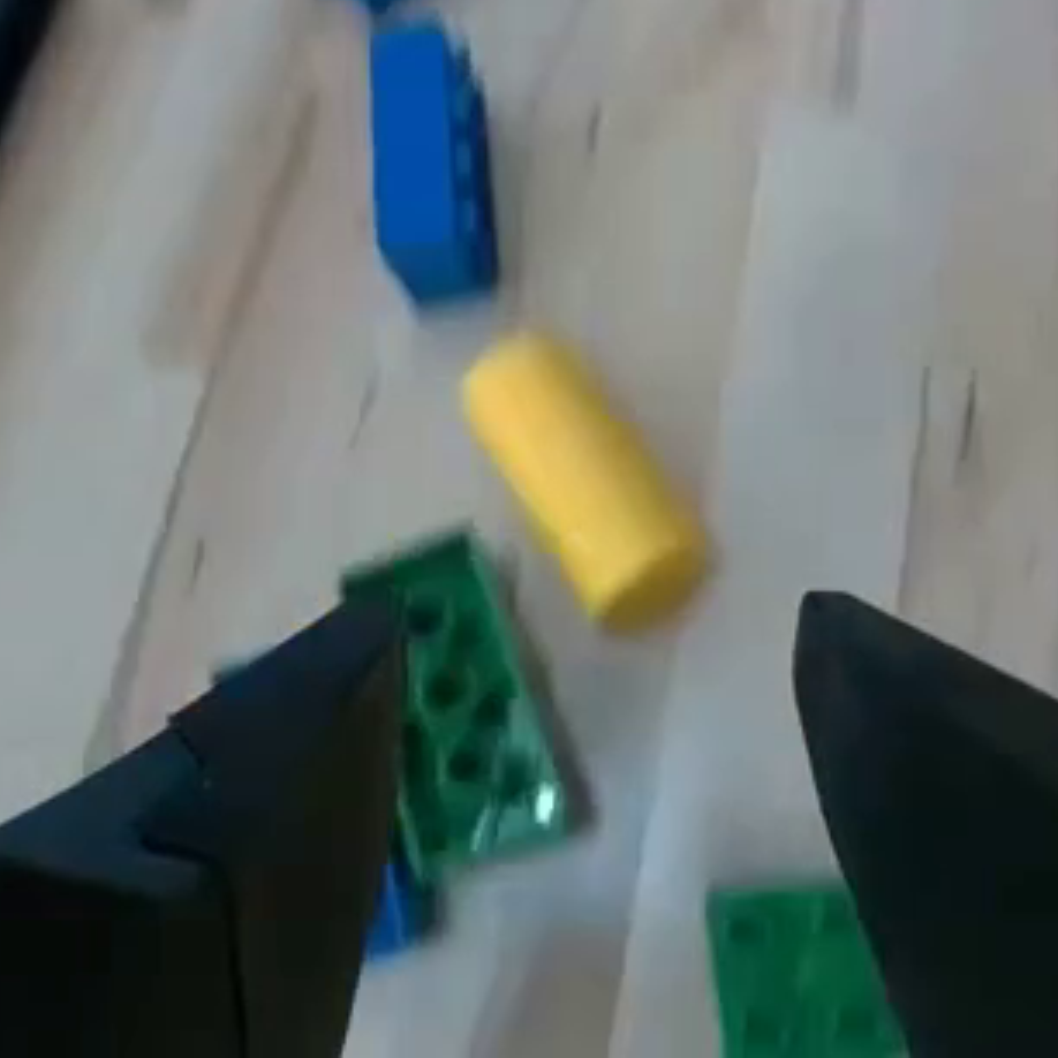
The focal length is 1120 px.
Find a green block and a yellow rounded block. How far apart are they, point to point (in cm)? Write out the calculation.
Green block: at (471, 700), depth ≈ 23.1 cm
Yellow rounded block: at (579, 478), depth ≈ 23.4 cm
Offset across the image ≈ 5.1 cm
Depth offset = 23.4 - 23.1 = 0.3 cm
Straight-line distance = √(offset across the image² + depth offset²) = √(5.1² + 0.3²) = 5.1 cm
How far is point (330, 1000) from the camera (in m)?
0.077
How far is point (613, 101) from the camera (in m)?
0.301
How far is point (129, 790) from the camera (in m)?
0.066
